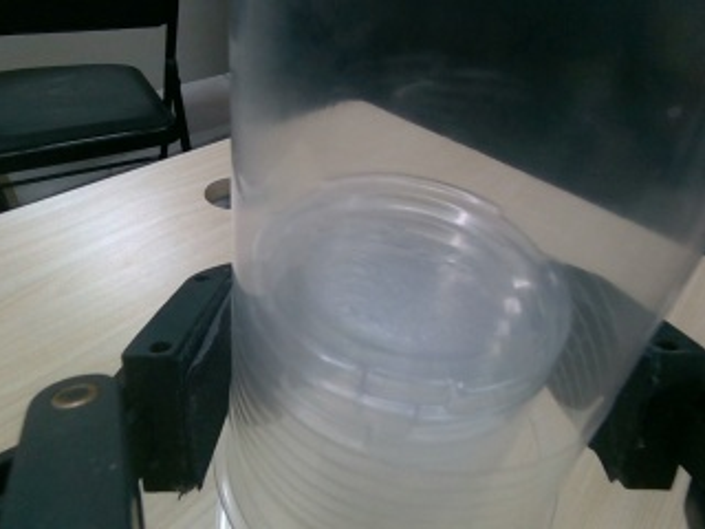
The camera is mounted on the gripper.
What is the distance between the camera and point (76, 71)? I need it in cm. 111.7 centimeters.
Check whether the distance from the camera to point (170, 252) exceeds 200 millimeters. Yep.
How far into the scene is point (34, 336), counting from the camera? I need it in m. 0.275 meters.
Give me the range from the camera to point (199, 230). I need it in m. 0.365 meters.
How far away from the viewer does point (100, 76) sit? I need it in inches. 43.9 inches.
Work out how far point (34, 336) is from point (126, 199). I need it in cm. 14.6 centimeters.
